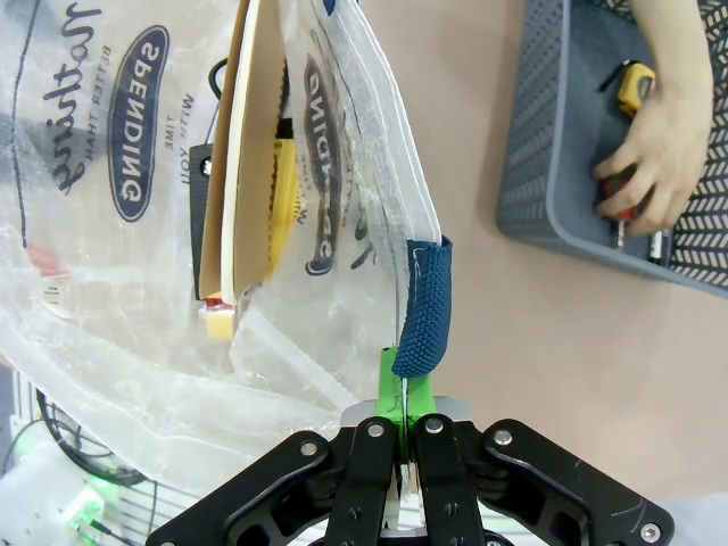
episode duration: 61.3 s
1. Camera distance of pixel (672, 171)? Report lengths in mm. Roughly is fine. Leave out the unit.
256
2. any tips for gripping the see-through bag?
pinch the rim firmly, avoid tearing the plastic
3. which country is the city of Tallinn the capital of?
Tallinn is the capital of Estonia.
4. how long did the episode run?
The episode ran for 61.3 s.
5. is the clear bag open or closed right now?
The clear bag is open at the top.
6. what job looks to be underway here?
sorting items between a bag and basket
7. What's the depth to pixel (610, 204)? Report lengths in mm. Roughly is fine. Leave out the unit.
314
